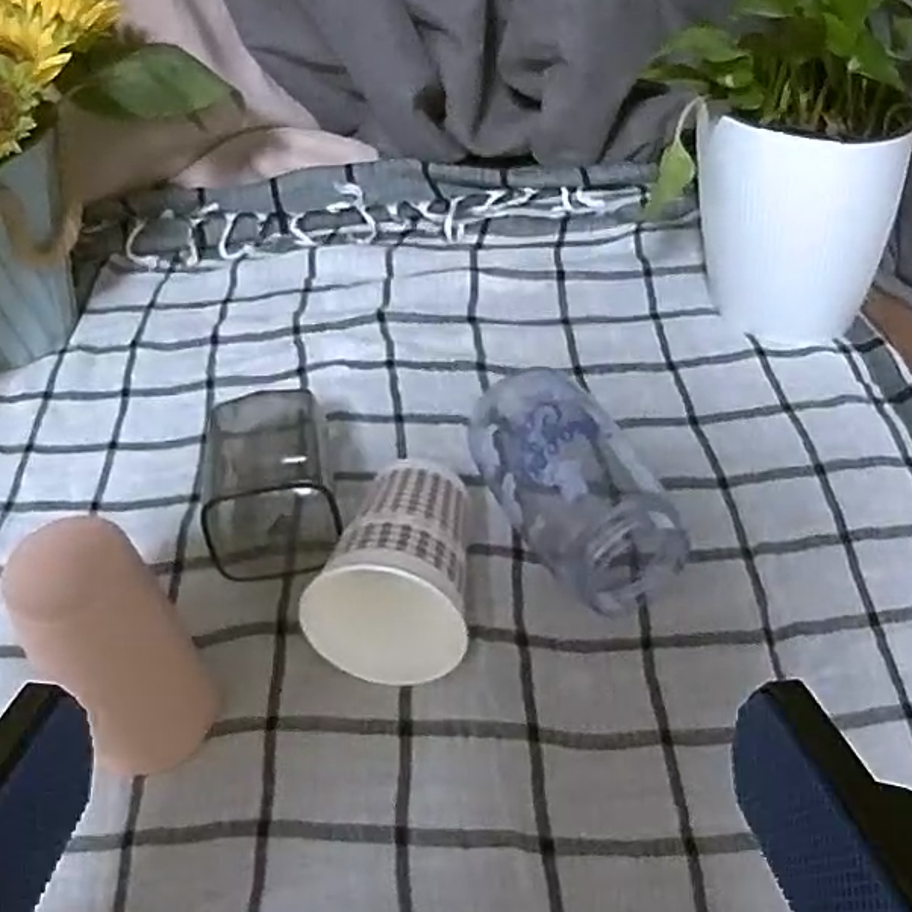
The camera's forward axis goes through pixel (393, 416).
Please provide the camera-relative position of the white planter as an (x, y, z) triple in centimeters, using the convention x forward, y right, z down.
(50.2, 22.7, -13.1)
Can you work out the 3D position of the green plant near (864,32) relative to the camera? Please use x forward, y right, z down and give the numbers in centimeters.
(42.2, 24.5, -21.8)
